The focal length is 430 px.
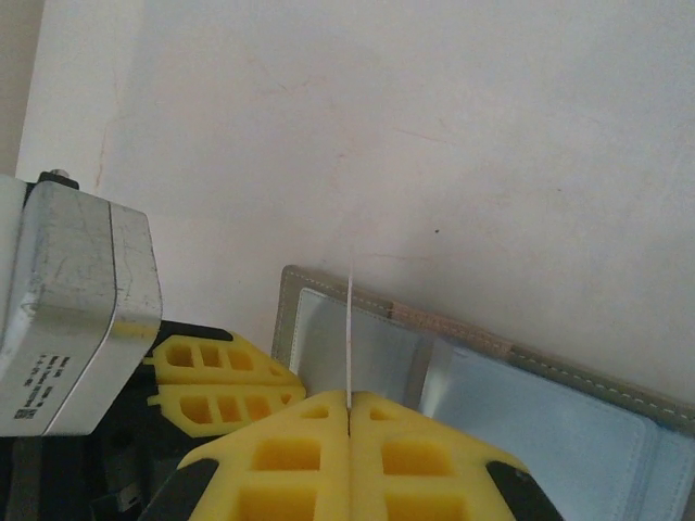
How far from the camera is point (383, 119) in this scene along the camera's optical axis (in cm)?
16.9

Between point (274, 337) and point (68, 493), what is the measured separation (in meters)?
0.106

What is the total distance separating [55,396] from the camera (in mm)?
97

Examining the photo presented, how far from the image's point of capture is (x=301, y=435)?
0.234 ft

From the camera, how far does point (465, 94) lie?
14.8cm

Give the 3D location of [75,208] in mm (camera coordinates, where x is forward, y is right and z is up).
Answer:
(91, -58, 11)

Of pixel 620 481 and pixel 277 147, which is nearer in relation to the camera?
pixel 620 481

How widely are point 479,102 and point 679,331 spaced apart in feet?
0.297

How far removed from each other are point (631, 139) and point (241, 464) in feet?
0.417

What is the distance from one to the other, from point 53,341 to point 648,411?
0.145 metres

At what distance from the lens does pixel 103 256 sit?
3.47 inches

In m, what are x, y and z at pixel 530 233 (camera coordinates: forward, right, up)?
(0.134, 0.058, 0.008)

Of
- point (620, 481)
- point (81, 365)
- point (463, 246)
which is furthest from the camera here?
point (463, 246)

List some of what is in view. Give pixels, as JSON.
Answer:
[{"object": "credit card", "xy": [349, 327]}]

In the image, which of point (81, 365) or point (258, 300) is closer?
point (81, 365)

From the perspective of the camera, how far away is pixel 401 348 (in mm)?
159

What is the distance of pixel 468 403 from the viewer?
0.467ft

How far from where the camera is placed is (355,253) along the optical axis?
175mm
